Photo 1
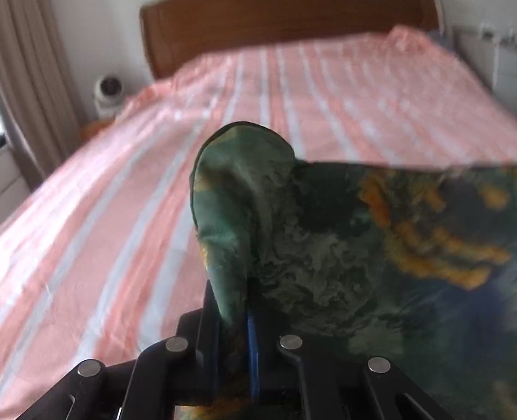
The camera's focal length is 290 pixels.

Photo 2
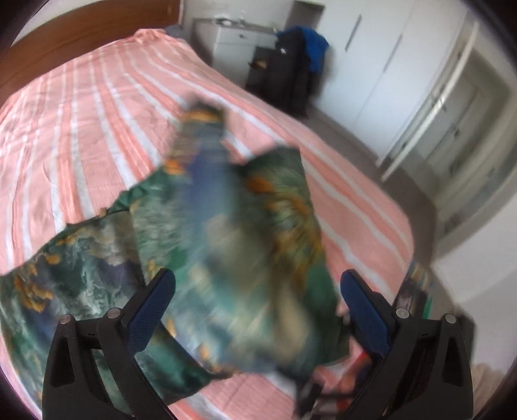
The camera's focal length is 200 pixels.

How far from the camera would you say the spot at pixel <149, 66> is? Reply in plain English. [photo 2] Close to 80.2 cm.
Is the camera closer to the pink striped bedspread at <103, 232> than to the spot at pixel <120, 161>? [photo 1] Yes.
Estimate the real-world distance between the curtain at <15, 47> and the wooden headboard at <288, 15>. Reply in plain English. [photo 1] Close to 190.0 cm.
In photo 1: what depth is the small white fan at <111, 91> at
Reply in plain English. The small white fan at <111, 91> sits about 175.5 cm away.
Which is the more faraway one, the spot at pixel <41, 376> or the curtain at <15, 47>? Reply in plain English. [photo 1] Looks like the curtain at <15, 47>.
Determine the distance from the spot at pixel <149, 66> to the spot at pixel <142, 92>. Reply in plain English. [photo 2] Straight line: 44.2 cm.
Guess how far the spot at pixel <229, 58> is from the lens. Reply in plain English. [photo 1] The spot at pixel <229, 58> sits about 142.6 cm away.
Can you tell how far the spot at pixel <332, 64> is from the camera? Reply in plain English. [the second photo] 166.8 cm or so.
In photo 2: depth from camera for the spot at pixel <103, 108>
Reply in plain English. Its depth is about 51.3 cm.
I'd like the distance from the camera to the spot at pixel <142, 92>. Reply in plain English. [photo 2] 61.2 cm or so.
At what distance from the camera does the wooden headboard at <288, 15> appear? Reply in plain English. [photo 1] Estimated at 138.2 cm.
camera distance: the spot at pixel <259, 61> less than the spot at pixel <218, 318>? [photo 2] No.
